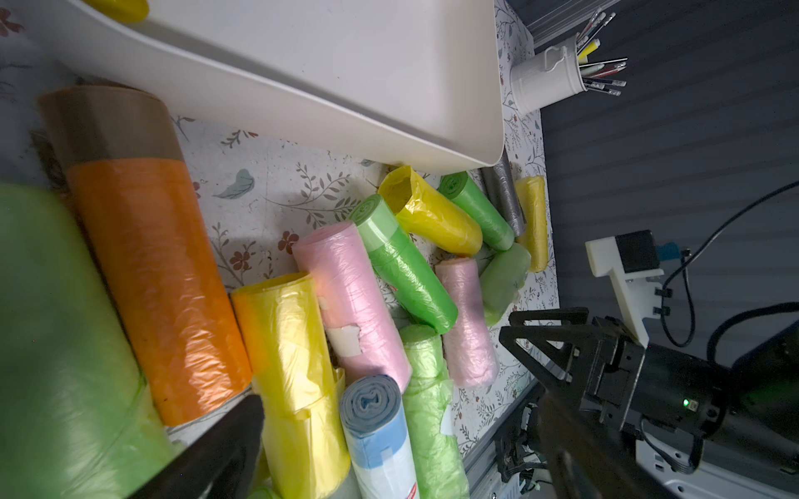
Looking down the gripper's axis, the fingertips are behind the light green roll at pixel (428, 394) by 10.2 cm.
Getting the TCP in line with the flowery table cover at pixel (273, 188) takes 9.3 cm to the left and 3.2 cm up.
Measured left/right from the fingertips, the yellow roll at pixel (431, 217) sits 3.1 cm to the right.
Relative to the gripper, the light green roll at pixel (428, 394) is on the right.
Taken left-right from the claw, the pink roll at pixel (470, 354) is located 7.8 cm to the right.
